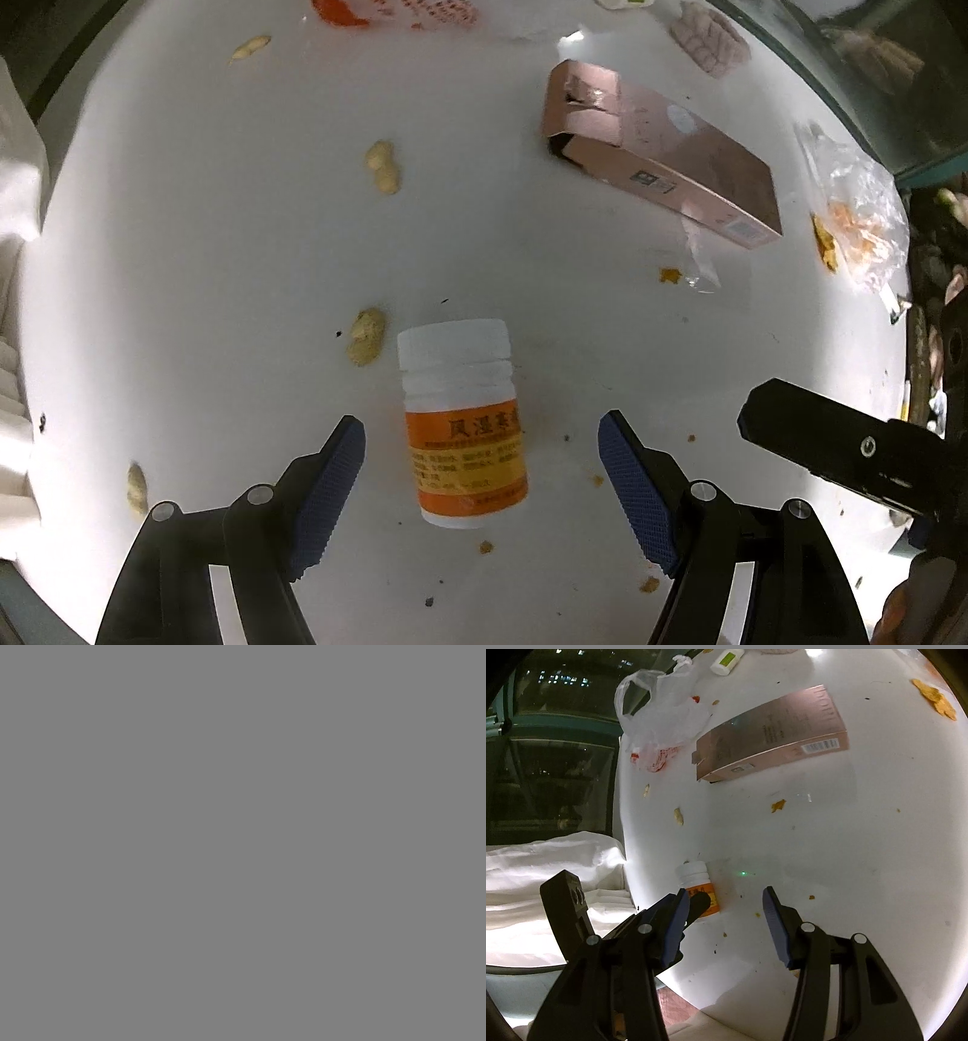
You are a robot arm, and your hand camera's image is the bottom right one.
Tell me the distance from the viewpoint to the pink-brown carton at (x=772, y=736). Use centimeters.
13.4 cm.
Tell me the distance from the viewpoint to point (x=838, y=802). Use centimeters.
12.9 cm.
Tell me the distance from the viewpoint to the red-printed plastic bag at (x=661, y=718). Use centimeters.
18.6 cm.
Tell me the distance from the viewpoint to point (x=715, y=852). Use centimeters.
22.4 cm.
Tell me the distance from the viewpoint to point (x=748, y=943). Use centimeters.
19.5 cm.
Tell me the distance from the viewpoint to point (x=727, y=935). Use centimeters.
21.7 cm.
